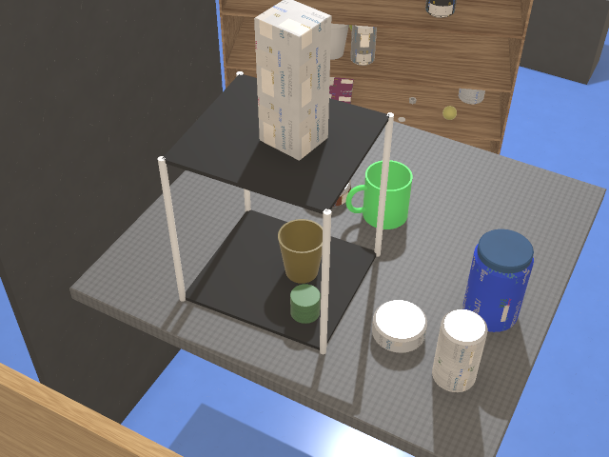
Is the box near 293,76 farther from the camera than the surface at 250,29? Return JSON.
Answer: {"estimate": false}
Quick one: depth of the jar near 499,278? Answer in feet. Return JSON.
Answer: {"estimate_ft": 4.1}
So how far is the jar near 499,278 from the can near 459,350? Answer in feet. Return JSON.
Answer: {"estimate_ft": 0.4}
Determine whether the can near 459,350 is positioned farther from the camera than the mug near 394,197. Return JSON.
Answer: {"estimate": false}
Depth check: which is nearer the camera, the surface at 120,131 or the surface at 411,367? Return JSON.
Answer: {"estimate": "surface at 411,367"}
Judge whether the surface at 372,248 lies more than 3 feet away from the camera. Return JSON.
Answer: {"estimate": true}
